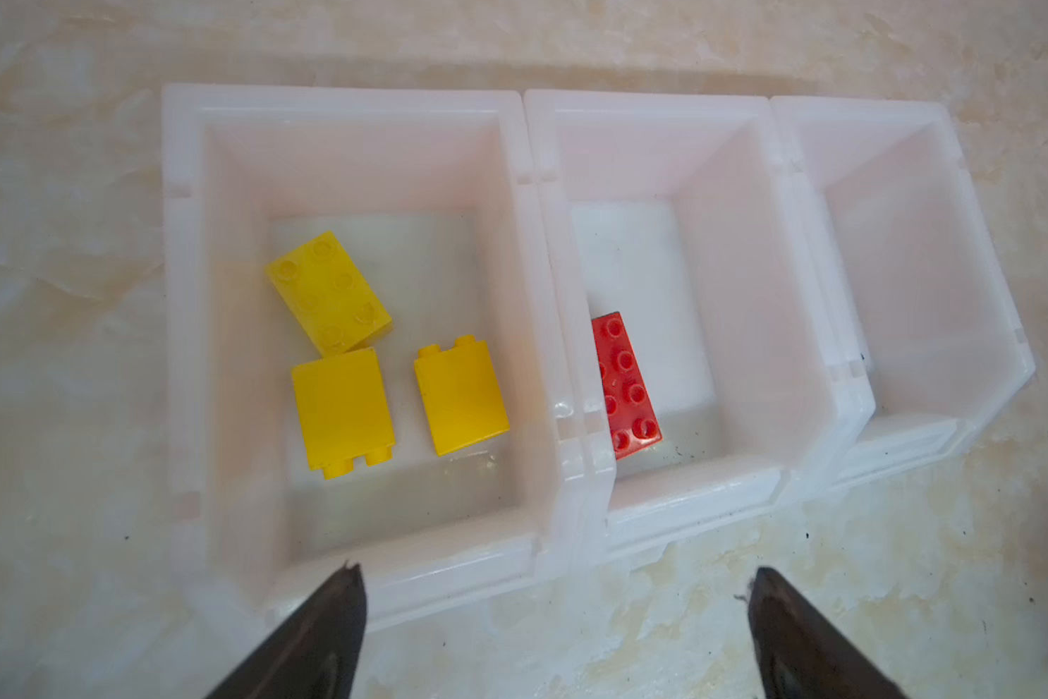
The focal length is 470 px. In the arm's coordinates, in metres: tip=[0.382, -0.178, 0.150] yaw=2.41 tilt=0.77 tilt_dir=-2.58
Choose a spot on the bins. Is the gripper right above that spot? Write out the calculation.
Bins: at (359, 101)
Spot straight below the gripper: (485, 526)
Offset right in the image ≈ -0.057 m
Offset up in the image ≈ 0.140 m
Image right, in the arm's axes = (cos(yaw), sin(yaw)) = (cos(2.41), sin(2.41)) = (-0.744, 0.668)
Image up, in the arm's axes = (-sin(yaw), cos(yaw)) = (-0.668, -0.744)
Move = offset right · image right + offset up · image up = -0.057 · (-0.744, 0.668) + 0.140 · (-0.668, -0.744) = (-0.051, -0.142) m
Target = tip + move = (0.382, -0.178) + (-0.051, -0.142) = (0.331, -0.320) m
Length of the move = √((-0.051)² + (-0.142)²) = 0.151 m
Lined up (within 0.02 m)? 0.151 ≥ 0.02, so no
